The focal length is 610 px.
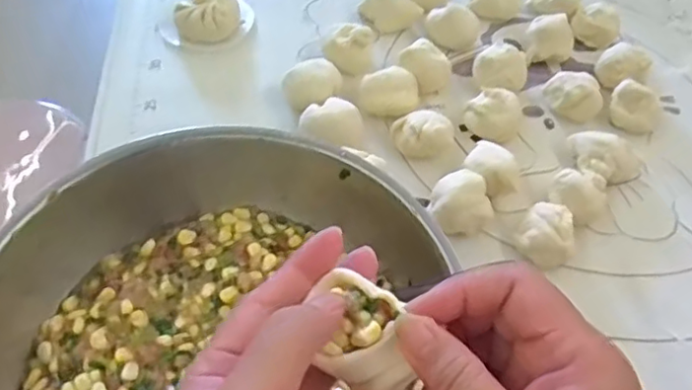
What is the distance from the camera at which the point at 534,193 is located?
484mm

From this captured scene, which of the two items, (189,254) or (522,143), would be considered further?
(522,143)

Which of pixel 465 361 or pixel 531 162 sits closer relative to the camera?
pixel 465 361

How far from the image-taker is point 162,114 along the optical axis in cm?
50.2

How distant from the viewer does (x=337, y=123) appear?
18.48 inches

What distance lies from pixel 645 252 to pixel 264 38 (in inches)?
14.70

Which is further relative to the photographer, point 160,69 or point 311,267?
point 160,69

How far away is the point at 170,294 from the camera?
14.60 inches

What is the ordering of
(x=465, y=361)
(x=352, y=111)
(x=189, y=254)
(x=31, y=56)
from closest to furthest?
(x=465, y=361)
(x=189, y=254)
(x=352, y=111)
(x=31, y=56)

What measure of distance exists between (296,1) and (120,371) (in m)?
0.41

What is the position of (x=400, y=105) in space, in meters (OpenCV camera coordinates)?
(0.046, -0.075, 0.510)

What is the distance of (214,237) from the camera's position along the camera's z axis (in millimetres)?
405

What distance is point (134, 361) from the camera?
33.6 centimetres

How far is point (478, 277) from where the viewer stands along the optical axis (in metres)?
0.23

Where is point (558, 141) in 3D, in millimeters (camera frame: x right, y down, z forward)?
(181, -45, 521)

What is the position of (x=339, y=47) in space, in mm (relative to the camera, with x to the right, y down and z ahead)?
(-6, -126, 525)

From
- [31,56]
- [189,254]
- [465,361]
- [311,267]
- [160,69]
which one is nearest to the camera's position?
[465,361]

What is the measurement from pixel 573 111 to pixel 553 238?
0.502 feet

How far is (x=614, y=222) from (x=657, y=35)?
10.14 inches

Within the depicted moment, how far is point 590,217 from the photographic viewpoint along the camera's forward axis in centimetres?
46.3

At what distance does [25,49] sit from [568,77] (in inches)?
48.72

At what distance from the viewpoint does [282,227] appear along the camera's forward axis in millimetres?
416

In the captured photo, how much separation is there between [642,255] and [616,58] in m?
0.19
